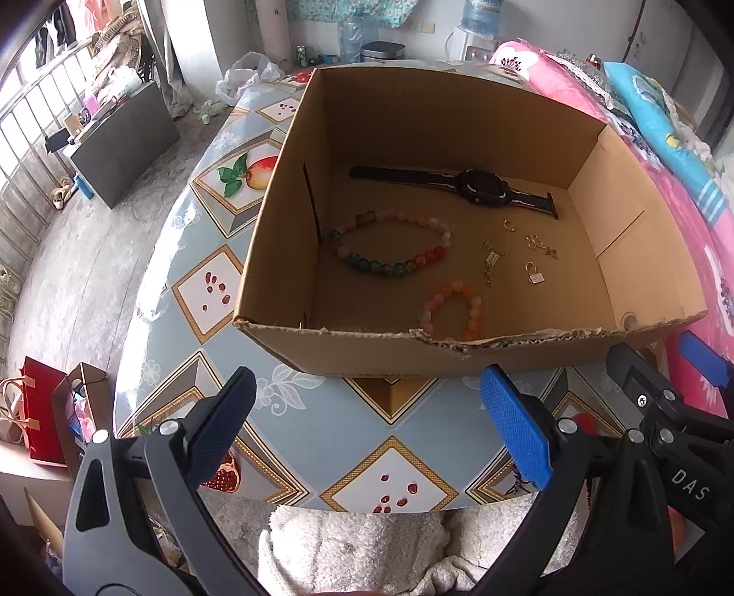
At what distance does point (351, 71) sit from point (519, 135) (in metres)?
0.179

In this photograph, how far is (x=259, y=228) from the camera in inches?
3.94

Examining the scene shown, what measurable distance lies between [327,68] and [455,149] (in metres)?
0.148

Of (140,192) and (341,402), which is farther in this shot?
(140,192)

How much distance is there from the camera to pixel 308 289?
195 mm

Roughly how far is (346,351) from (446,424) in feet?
0.372

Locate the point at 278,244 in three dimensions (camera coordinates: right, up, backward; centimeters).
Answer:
(-4.2, 2.2, -12.4)

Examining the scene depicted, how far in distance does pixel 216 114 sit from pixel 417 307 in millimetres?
1662

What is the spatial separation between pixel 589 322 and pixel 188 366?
1.152ft

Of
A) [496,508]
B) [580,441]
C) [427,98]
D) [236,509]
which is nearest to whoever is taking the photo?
[580,441]

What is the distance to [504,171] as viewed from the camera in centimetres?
26.8

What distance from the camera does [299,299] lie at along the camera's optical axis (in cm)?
16.9

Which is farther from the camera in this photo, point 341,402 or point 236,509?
point 236,509

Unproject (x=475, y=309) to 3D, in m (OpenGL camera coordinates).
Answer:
(0.081, -0.013, -0.202)

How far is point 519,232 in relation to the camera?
24.2cm

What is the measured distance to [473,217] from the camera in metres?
0.247

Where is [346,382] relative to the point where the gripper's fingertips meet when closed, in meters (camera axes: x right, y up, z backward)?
(-0.016, -0.028, -0.056)

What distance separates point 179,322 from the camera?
199 mm

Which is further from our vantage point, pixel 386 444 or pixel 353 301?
pixel 353 301

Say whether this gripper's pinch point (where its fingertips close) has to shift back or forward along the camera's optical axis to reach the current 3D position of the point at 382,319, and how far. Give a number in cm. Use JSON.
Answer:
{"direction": "forward", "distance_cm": 7.4}

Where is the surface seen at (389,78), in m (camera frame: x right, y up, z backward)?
(0.017, 0.180, -0.188)

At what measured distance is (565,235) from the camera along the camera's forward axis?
0.244 meters

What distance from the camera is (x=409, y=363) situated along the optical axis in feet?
0.413

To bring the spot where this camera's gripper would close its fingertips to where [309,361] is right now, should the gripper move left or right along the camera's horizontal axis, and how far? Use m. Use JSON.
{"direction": "left", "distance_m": 0.030}

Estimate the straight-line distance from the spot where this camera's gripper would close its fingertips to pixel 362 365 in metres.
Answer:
0.006

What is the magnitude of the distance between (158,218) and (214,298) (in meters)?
1.008

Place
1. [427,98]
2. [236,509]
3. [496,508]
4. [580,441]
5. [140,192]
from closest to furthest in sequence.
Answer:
[580,441]
[496,508]
[427,98]
[236,509]
[140,192]
